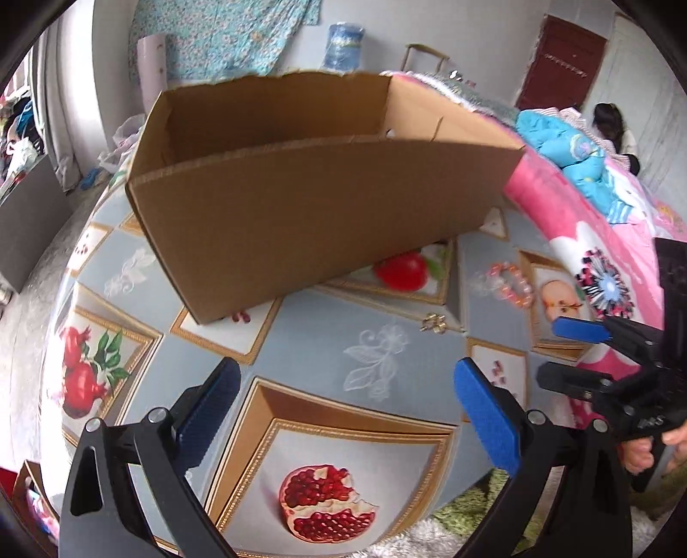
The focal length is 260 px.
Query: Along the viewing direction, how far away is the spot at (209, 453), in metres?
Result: Along the camera's viewing axis, the spot at (209, 453) is 0.115 metres out.
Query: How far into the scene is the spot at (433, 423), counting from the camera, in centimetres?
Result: Measured from the camera, the spot at (433, 423) is 14.6 centimetres away.
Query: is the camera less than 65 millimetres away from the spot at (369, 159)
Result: no
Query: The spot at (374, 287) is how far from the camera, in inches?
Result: Along the camera's viewing axis, the spot at (374, 287) is 7.9 inches out.
